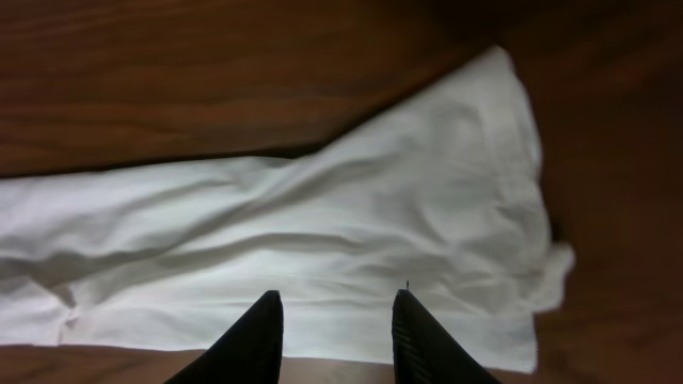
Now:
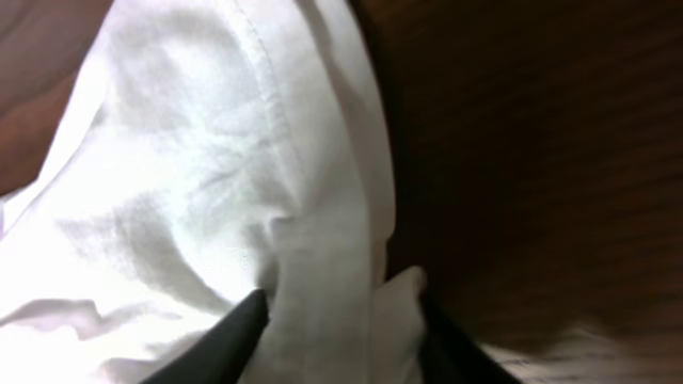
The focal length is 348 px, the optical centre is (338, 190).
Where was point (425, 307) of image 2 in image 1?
on the gripper
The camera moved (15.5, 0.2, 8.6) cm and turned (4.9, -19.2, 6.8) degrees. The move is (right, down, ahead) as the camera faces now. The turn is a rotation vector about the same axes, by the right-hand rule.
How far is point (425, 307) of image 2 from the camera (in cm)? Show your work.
Same point in image 1: it moves with the camera, so can't triangulate
Estimated depth ≈ 8.1 cm
